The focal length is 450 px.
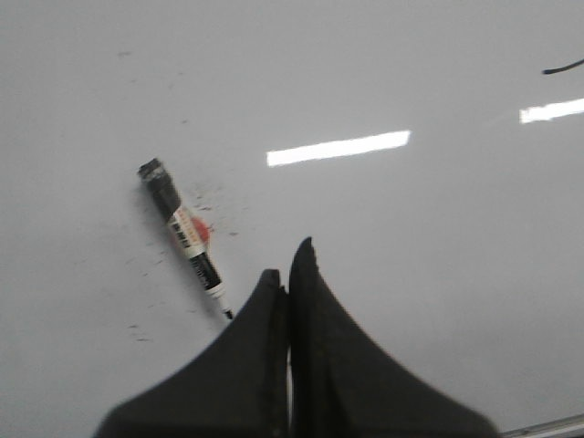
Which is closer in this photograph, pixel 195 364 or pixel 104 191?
pixel 195 364

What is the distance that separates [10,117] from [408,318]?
36.2cm

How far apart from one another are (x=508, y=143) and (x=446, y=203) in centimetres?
7.7

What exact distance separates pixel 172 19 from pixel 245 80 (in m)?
0.074

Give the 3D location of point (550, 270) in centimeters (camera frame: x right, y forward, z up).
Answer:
(23.0, 40.2, -6.4)

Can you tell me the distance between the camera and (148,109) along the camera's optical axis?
360 millimetres

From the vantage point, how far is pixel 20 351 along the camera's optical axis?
358mm

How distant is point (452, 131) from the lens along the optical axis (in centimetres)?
39.0

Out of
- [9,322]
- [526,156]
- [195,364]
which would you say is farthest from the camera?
[526,156]

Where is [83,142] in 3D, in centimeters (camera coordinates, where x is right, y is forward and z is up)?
(-16.5, 35.6, 4.4)

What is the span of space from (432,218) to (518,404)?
18.4 centimetres

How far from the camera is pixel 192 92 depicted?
0.364 m

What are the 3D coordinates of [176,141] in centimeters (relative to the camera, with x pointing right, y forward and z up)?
(-9.5, 36.4, 4.6)

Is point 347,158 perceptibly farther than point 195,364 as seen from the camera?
Yes

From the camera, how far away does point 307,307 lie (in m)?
0.098

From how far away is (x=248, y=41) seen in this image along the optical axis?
0.367m

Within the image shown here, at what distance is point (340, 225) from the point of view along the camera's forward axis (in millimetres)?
382

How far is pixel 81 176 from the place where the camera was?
357 millimetres

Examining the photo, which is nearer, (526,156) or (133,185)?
(133,185)

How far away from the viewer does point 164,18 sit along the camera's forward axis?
0.358 m

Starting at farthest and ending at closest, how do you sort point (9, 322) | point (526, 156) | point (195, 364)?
point (526, 156) > point (9, 322) > point (195, 364)

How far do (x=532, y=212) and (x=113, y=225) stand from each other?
1.175 feet

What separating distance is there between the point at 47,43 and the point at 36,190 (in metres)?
0.114
